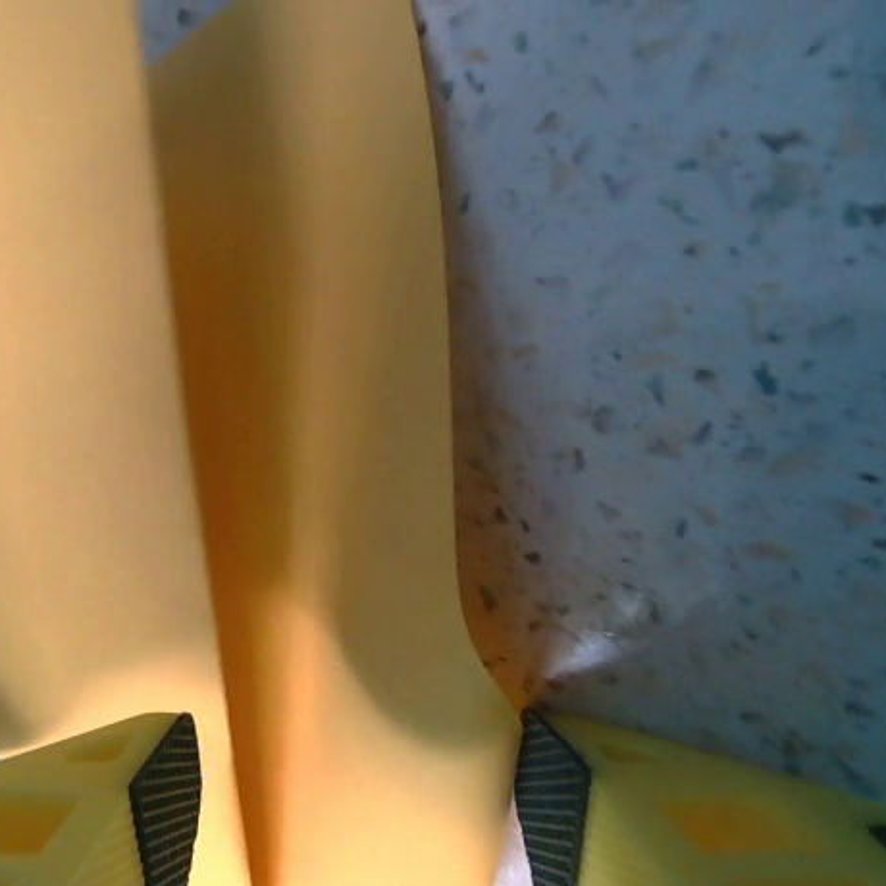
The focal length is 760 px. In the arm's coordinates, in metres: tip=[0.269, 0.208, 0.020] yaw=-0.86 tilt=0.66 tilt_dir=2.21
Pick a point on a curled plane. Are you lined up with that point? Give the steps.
Curled plane: at (307, 386)
Going straight down, the gripper lands at: (383, 725)
Gap right in the image ≈ -0.011 m
Gap up in the image ≈ 0.044 m
Image right, in the arm's axes = (cos(yaw), sin(yaw)) = (cos(-0.86), sin(-0.86)) = (0.652, -0.758)
Image up, in the arm's axes = (-sin(yaw), cos(yaw)) = (0.758, 0.652)
Move = gap right × image right + gap up × image up = -0.011 × (0.652, -0.758) + 0.044 × (0.758, 0.652) = (0.026, 0.037) m
Target = tip + move = (0.269, 0.208) + (0.026, 0.037) = (0.295, 0.245) m
Distance to move = √(0.026² + 0.037²) = 0.045 m
Lined up (within 0.02 m)? 0.045 ≥ 0.02, so no
